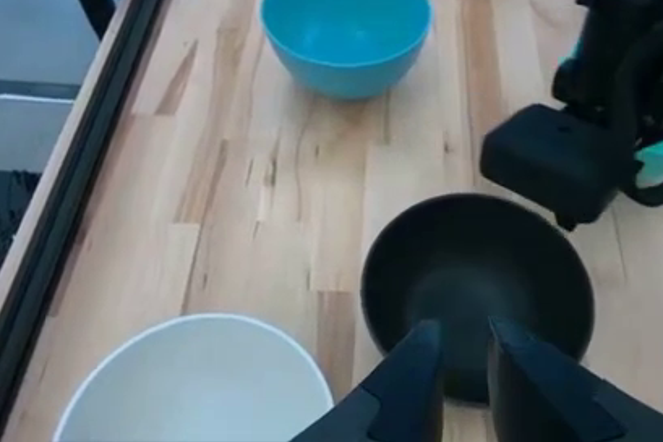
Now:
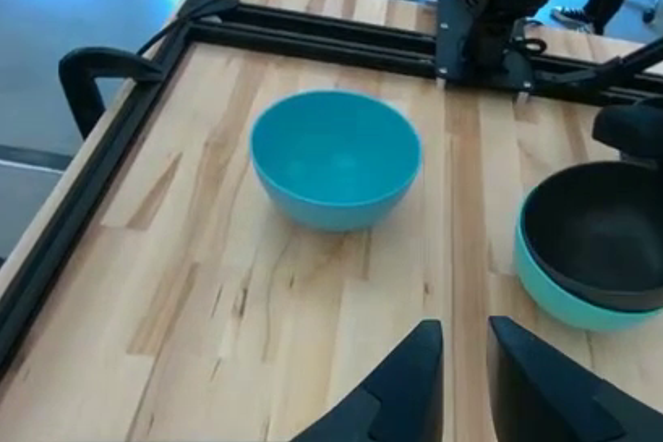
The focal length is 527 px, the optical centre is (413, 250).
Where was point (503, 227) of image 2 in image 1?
[519, 85]
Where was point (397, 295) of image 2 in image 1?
[419, 155]
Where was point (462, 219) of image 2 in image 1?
[477, 80]
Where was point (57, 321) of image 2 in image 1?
[108, 199]
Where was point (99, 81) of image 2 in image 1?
out of view
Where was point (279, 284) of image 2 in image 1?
[305, 153]
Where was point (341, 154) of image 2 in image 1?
[351, 25]
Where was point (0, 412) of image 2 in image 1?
[74, 277]
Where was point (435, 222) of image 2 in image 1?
[450, 85]
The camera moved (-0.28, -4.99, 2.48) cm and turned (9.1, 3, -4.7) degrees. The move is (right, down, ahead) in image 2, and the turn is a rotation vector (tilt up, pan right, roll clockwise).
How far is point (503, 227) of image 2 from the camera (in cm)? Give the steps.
Match in image 1: (519, 85)
Lens distortion: small
Corrected for the turn = (519, 85) rotated by (-9.1, -3, 4.7) degrees = (497, 182)
Shift in y = 182 - 227 = -45 px
Pixels from centre = 182 - 250 = -68 px
Depth = (focal length × move down - pixels from centre × move ahead) / shift = (527 × (-4.99) - (-68) × 2.48) / (-45) = (-2629.73 - (-168.64)) / (-45) = -2461.09 / (-45) = 54.7 cm
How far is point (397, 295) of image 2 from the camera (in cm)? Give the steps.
Match in image 1: (419, 155)
Lens distortion: small
Corrected for the turn = (419, 155) rotated by (-9.1, -3, 4.7) degrees = (396, 239)
Shift in y = 239 - 295 = -56 px
Pixels from centre = 239 - 250 = -11 px
Depth = (focal length × move down - pixels from centre × move ahead) / shift = (527 × (-4.99) - (-11) × 2.48) / (-56) = (-2629.73 - (-27.28)) / (-56) = -2602.45 / (-56) = 46.5 cm
